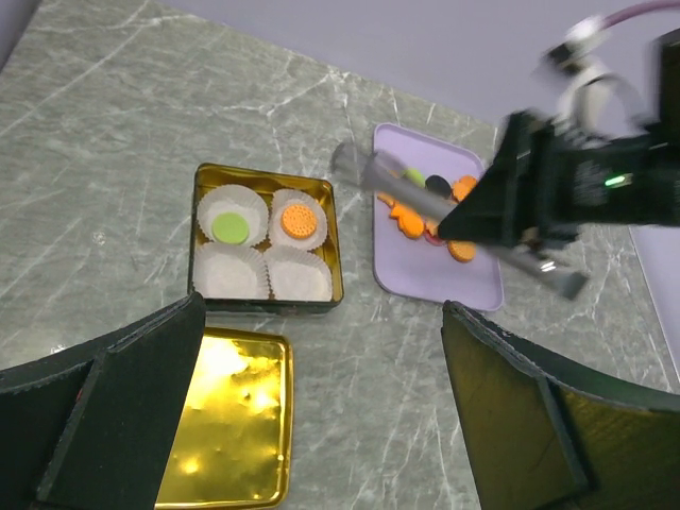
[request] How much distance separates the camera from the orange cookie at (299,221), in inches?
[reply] Estimated at 21.4 in.
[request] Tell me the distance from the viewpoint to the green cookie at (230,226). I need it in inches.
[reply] About 19.9 in from the camera.
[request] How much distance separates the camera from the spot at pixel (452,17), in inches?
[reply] 25.5 in or so.
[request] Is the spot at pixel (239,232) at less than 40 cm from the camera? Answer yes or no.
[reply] No
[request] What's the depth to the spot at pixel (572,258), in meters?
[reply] It's roughly 0.762 m from the lens.
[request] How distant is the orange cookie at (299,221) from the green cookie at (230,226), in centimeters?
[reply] 9.0 cm
